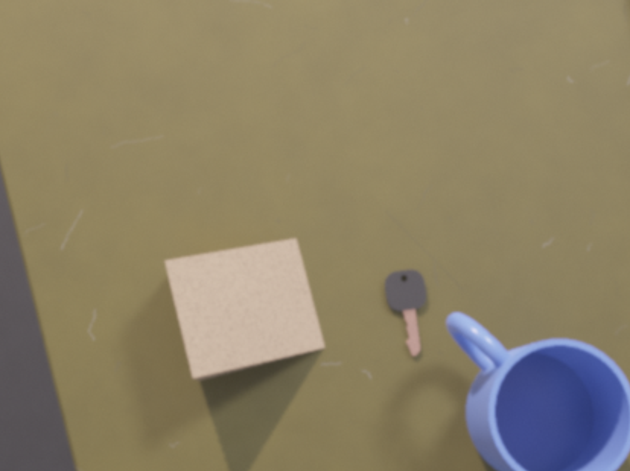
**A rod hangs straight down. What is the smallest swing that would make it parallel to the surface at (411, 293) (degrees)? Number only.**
90

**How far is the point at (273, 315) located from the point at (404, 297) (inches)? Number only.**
3

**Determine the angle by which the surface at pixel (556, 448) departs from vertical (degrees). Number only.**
90

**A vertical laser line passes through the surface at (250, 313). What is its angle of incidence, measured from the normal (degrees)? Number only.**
31

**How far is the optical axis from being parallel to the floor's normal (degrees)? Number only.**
8

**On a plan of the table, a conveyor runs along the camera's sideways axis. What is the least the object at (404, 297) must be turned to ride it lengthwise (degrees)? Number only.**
83

